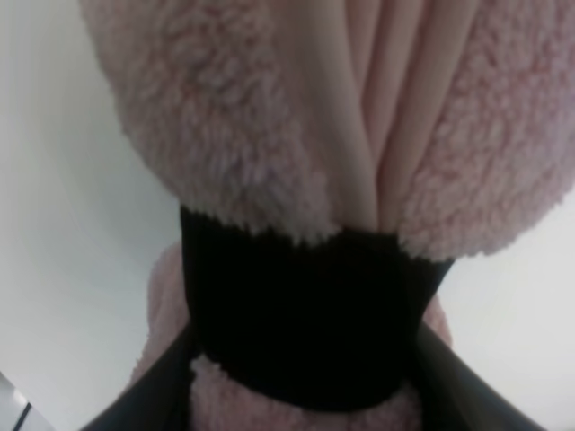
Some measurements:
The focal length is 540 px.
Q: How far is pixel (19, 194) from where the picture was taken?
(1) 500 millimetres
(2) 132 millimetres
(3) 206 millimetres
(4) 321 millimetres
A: 3
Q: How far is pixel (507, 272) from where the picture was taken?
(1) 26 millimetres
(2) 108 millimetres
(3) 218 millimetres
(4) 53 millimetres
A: 3
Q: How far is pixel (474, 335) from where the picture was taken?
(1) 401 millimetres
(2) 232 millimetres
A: 2
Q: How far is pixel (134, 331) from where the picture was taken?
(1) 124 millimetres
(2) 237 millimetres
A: 2
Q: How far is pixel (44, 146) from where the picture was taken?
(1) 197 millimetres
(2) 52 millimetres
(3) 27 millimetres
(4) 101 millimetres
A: 1
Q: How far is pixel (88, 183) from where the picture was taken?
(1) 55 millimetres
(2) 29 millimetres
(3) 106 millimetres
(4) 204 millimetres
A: 4
